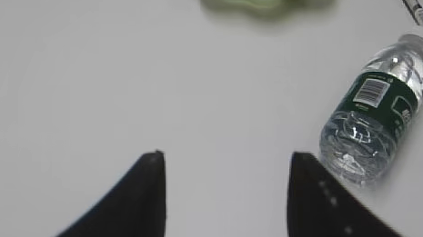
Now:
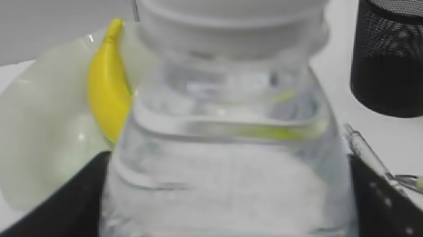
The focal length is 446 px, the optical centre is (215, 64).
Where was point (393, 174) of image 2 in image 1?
[422, 7]
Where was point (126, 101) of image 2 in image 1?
out of view
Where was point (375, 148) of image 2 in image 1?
out of view
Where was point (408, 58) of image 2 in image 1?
out of view
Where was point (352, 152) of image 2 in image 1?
out of view
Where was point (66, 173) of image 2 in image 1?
out of view
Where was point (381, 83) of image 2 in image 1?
out of view
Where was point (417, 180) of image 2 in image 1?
out of view
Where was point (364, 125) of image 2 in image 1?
out of view
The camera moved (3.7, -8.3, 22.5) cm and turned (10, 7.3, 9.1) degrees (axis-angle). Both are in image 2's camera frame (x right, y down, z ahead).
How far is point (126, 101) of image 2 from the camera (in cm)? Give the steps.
Same point in image 1: out of view, so can't triangulate
Estimated depth ≈ 37.2 cm
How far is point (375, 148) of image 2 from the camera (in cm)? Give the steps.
Same point in image 1: out of view, so can't triangulate
Estimated depth ≈ 35.7 cm
